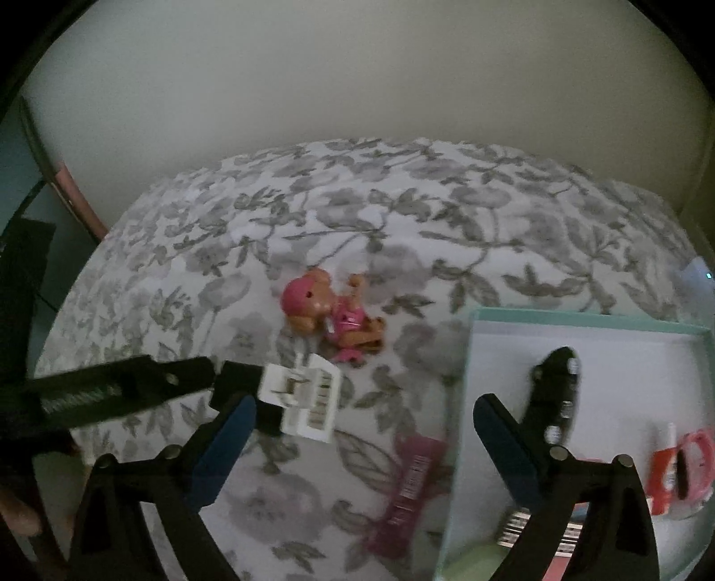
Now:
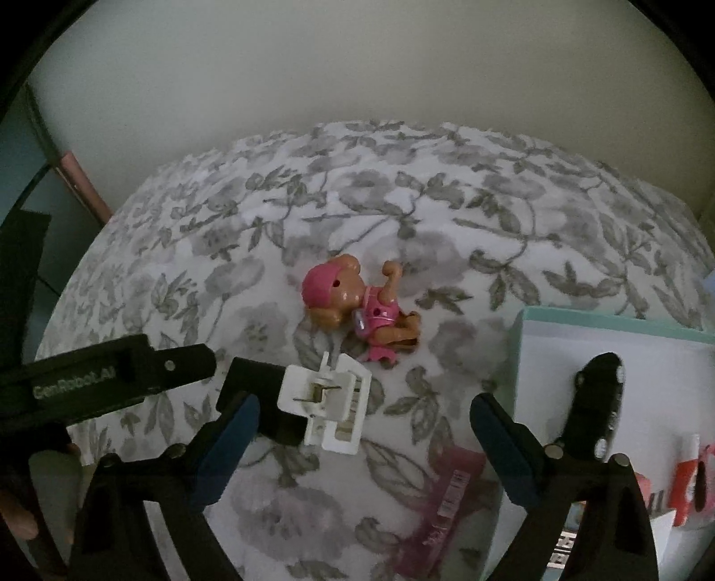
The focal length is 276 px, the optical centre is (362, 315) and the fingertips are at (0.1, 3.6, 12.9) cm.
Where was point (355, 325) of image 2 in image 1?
[326, 330]
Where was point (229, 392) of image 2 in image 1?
[224, 394]
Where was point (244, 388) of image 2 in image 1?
[237, 389]
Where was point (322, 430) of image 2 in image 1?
[296, 418]
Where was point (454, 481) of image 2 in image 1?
[414, 465]
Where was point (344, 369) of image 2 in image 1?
[315, 366]
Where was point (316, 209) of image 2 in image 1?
[296, 228]
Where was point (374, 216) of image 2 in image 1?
[347, 232]
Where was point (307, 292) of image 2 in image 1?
[285, 303]
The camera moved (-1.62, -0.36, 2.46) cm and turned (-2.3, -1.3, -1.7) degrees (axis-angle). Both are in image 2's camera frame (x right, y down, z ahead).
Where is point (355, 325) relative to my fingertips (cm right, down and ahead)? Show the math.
In image 1: (326, 330)
Lens distortion: small
With the camera's turn undone = (326, 330) rotated by (2.3, 1.3, 1.7) degrees = (332, 318)
Disparity in x = 332 − 355 = -23 px
Pixels from centre = 332 − 362 = -30 px
Depth = (focal length × move right − pixels from centre × move ahead) / disparity = (276 × (-1.62) − (-30) × 2.46) / (-23) = (-447.12 − (-73.8)) / (-23) = -373.32 / (-23) = 16.2 cm
Right of the camera = (x − centre x) × depth / focal length = (355 − 362) × 16.2 / 276 = -0.4 cm
Down from the camera = (y − centre y) × depth / focal length = (325 − 315) × 16.2 / 276 = 0.6 cm
Offset = (right, down, depth) − fingertips = (-0.4, 0.6, 16.2) − (0.1, 3.6, 12.9) = (-0.5, -3.0, 3.3) cm
Would closing now pinch that exact spot? no
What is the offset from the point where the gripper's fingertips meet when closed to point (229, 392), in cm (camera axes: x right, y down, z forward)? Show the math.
In image 1: (224, 394)
Lens distortion: too large to triangulate
Estimated depth ≈ 14.6 cm
Right of the camera ≈ -7.9 cm
Down from the camera ≈ 4.6 cm
Offset = (right, down, depth) − fingertips = (-7.9, 4.6, 14.6) − (0.1, 3.6, 12.9) = (-8.0, 1.0, 1.7) cm
Would closing now pinch that exact spot? no
